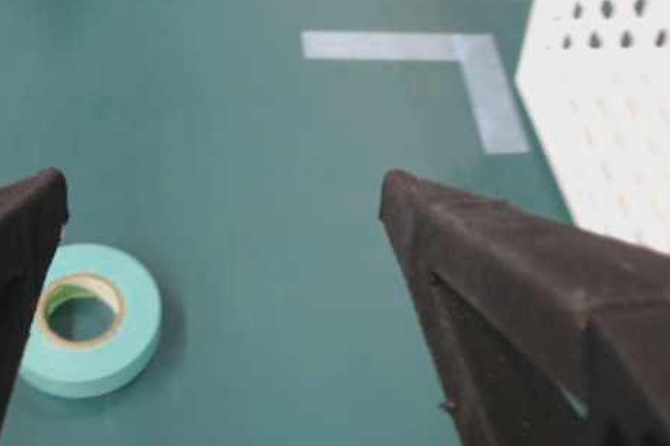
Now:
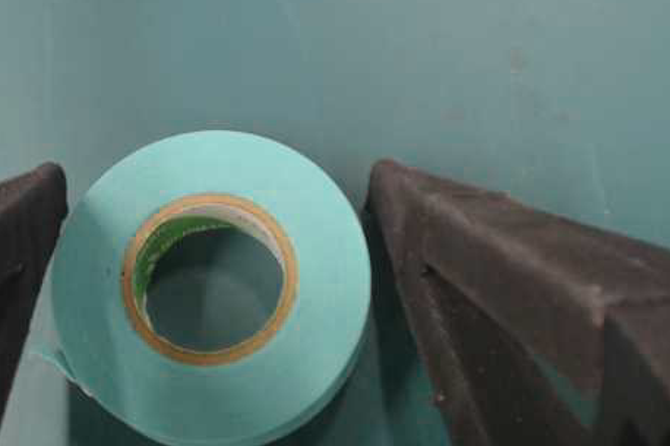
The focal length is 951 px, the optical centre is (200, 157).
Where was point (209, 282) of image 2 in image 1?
[80, 321]
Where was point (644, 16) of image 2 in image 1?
[310, 224]
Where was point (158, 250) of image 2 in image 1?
[56, 301]
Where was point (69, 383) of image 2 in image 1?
hidden
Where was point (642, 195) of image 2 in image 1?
[296, 302]
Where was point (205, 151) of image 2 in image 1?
[87, 253]
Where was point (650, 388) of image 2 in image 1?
on the gripper
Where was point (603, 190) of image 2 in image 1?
[278, 298]
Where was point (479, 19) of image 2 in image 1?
[232, 216]
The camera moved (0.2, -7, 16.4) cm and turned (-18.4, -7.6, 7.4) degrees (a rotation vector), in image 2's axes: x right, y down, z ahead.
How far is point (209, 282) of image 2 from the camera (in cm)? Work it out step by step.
Match in image 1: (80, 321)
Lens distortion: small
Corrected for the turn = (80, 321) rotated by (18.4, 7.6, -7.4) degrees = (210, 19)
Parallax in y = 19 - 282 = -263 px
Pixels from centre = 19 - 157 = -138 px
Depth = (focal length · move down - pixels from centre · move ahead) / parallax = (951 · (-7) - (-138) · 16.4) / (-263) = (-6657 - (-2263.2)) / (-263) = -4393.8 / (-263) = 16.7 cm
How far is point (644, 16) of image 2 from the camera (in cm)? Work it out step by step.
Match in image 1: (310, 224)
Lens distortion: small
Corrected for the turn = (310, 224) rotated by (18.4, 7.6, -7.4) degrees = (435, -113)
Parallax in x = 435 - 644 = -209 px
Pixels from centre = 435 - 200 = 235 px
Depth = (focal length · move right - pixels from centre · move ahead) / parallax = (951 · 0.2 - 235 · 16.4) / (-209) = (190.2 - 3854) / (-209) = -3663.8 / (-209) = 17.5 cm
